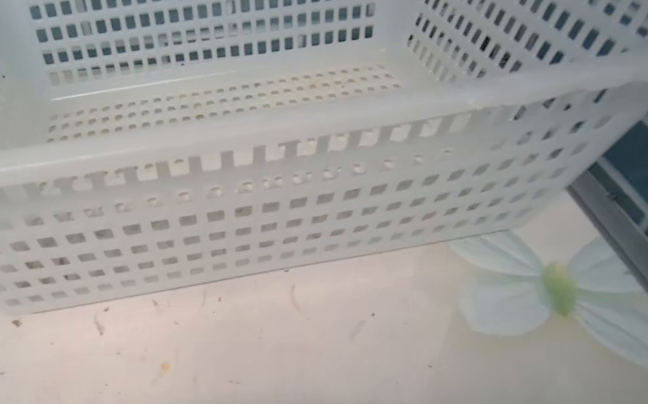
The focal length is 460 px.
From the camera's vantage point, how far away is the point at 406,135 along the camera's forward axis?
17.0cm

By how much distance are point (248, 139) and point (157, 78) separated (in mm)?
255

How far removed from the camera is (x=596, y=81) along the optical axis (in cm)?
16.3

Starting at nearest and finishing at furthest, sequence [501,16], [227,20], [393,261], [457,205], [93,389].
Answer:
[93,389] → [457,205] → [393,261] → [501,16] → [227,20]

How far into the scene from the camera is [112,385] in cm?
18.1

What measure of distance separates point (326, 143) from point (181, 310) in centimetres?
11.0

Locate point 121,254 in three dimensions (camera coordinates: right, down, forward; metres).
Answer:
(-0.083, 0.020, 0.179)

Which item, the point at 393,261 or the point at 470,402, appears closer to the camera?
the point at 470,402

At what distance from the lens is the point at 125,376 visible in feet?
0.61

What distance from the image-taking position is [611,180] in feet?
1.25

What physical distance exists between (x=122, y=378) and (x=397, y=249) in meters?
0.15

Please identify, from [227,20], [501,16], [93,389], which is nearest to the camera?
[93,389]

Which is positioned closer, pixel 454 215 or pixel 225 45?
pixel 454 215

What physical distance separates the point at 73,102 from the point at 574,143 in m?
0.31

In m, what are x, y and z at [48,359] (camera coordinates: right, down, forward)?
(-0.125, 0.067, 0.186)

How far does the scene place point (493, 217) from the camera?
9.76 inches

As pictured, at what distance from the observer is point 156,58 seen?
0.35 metres

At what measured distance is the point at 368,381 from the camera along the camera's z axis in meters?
0.20

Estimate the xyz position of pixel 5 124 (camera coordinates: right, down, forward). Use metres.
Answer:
(-0.202, -0.048, 0.269)

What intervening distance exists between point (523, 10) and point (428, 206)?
0.14 m

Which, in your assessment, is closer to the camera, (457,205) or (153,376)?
(153,376)

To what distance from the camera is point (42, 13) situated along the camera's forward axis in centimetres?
31.0

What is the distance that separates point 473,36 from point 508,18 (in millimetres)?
28
